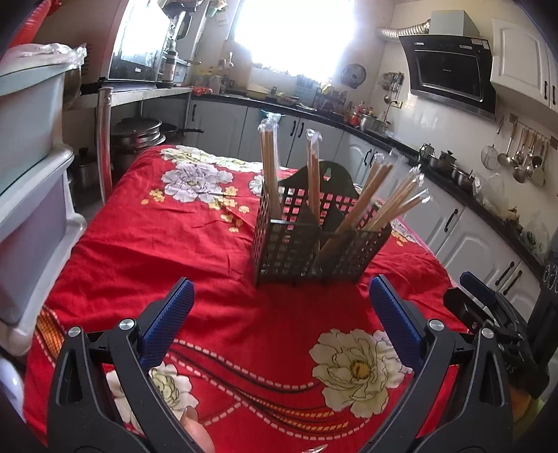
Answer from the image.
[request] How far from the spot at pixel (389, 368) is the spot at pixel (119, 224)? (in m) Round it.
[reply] 0.45 meters
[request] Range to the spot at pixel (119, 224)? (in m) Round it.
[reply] 0.28 meters
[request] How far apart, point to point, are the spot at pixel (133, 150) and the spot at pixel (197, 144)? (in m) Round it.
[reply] 0.91 meters
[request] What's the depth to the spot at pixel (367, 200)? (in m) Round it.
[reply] 0.24 meters
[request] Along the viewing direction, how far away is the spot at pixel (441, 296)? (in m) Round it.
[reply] 0.34 meters
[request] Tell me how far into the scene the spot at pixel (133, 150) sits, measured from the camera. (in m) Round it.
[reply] 0.60 meters
